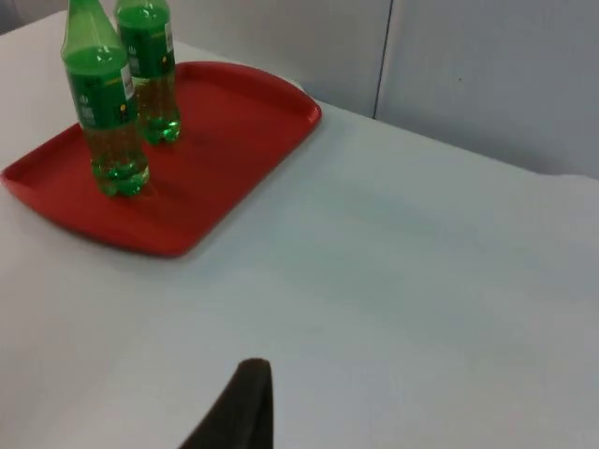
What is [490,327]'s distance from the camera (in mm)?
539

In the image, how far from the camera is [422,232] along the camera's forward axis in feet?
2.08

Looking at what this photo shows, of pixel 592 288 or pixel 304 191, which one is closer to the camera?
pixel 592 288

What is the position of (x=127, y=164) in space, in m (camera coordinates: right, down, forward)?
(-0.188, -0.085, 0.631)

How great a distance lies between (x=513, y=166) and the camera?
30.36 inches

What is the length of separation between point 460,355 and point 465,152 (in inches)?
13.07

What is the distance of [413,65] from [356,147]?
132 mm

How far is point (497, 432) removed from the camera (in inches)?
18.11

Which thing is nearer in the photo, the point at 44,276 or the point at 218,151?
the point at 44,276

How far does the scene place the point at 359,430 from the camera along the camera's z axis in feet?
1.50

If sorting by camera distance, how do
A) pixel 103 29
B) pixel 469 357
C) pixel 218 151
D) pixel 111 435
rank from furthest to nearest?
pixel 218 151 → pixel 103 29 → pixel 469 357 → pixel 111 435

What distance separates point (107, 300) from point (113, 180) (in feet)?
0.52

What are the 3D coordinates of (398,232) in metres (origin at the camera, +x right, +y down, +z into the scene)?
(0.110, -0.009, 0.631)

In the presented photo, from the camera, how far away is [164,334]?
0.52 meters

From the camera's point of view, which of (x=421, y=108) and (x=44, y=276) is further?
(x=421, y=108)

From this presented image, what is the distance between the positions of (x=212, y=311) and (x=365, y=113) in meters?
0.43

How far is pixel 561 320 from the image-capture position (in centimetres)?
54.9

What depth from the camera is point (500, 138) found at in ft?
2.48

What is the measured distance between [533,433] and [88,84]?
0.50 metres

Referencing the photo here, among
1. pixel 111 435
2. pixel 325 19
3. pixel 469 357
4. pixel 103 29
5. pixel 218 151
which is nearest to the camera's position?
pixel 111 435

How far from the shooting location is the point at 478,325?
540mm

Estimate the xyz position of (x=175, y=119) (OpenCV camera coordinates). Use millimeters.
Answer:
(-156, -155, 727)

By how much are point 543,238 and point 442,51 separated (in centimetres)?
26.9
